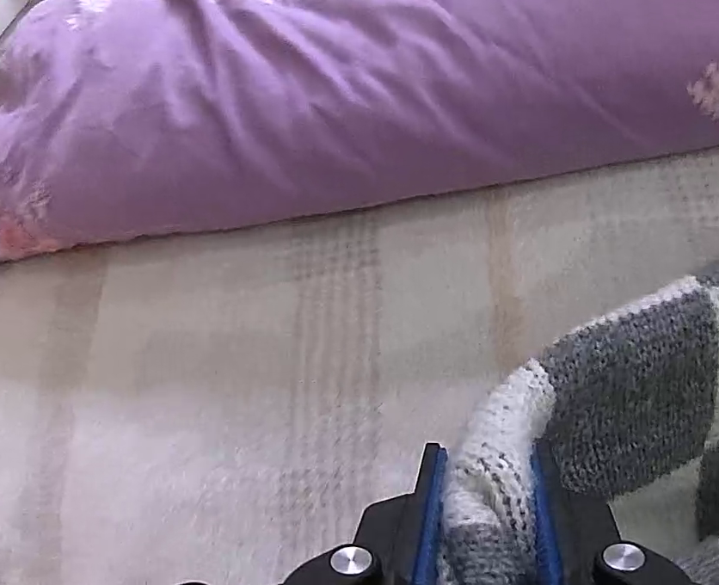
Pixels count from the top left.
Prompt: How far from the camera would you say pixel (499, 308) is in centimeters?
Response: It's 25.3cm away.

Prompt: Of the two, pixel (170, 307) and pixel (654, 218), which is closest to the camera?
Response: Pixel (654, 218) is nearer the lens.

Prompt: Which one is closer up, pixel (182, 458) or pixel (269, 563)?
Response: It's pixel (269, 563).

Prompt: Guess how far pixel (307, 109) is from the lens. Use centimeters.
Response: That's 27.8cm.

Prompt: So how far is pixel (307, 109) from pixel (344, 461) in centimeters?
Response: approx 18.4cm

